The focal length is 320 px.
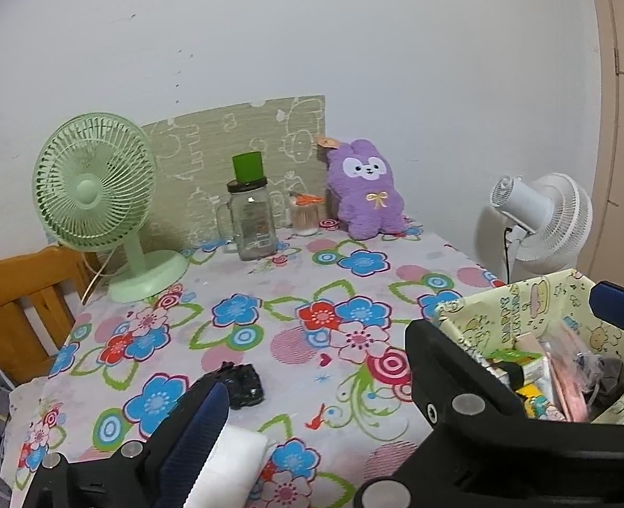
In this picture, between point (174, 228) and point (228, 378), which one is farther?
point (174, 228)

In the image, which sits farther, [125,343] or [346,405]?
[125,343]

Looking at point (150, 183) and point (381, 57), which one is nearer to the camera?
point (150, 183)

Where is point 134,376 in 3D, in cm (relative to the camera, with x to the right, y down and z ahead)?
(-22.3, 14.1, 33.4)

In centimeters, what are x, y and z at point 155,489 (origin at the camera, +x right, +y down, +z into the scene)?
(-4.2, 5.7, 5.8)

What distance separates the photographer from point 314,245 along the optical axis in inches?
23.83

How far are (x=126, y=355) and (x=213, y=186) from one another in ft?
1.289

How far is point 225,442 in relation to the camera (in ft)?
0.739

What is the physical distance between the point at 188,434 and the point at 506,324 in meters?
0.281

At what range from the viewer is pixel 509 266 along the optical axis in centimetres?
74.0

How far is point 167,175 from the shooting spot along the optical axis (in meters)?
0.614

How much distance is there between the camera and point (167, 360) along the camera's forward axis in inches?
14.08

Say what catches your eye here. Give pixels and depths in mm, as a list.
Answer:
- purple plush rabbit [367,188]: 604 mm
- floral tablecloth [291,295]: 460 mm
- green board [239,138]: 626 mm
- white sponge block [228,476]: 196 mm

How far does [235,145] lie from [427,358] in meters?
0.635

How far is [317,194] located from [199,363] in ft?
1.544

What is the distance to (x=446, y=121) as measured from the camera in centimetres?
71.0

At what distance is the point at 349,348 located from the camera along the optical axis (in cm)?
34.6

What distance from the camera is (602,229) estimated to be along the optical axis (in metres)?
0.851
